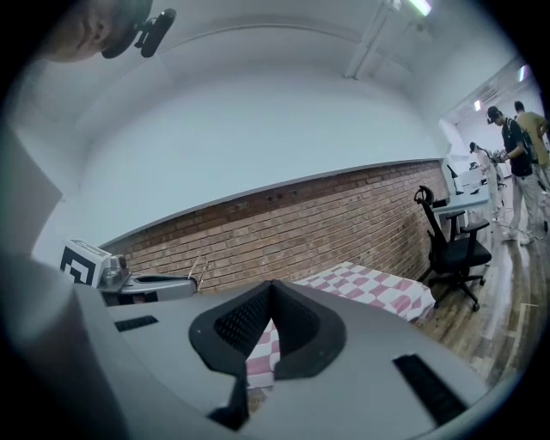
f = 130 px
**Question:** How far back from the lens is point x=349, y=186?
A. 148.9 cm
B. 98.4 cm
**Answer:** B

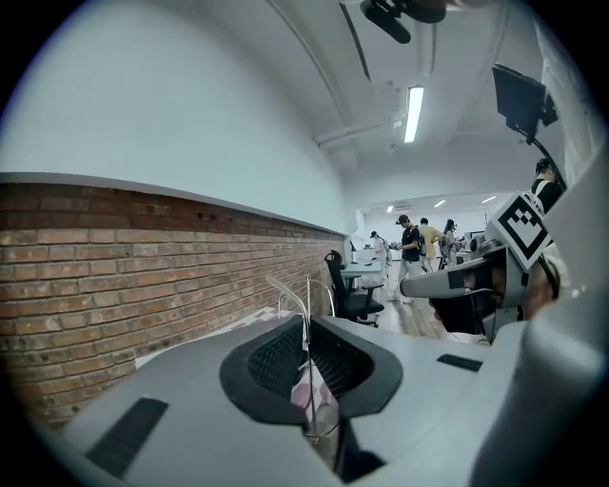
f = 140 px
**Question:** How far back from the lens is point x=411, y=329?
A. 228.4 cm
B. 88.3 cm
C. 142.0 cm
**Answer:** C

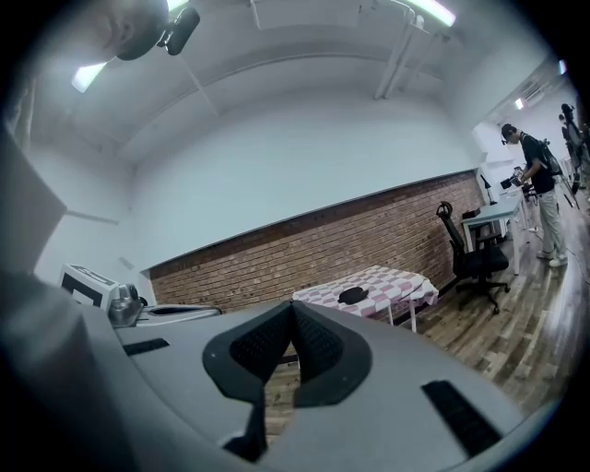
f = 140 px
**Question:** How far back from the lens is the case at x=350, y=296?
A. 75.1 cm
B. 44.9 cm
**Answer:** A

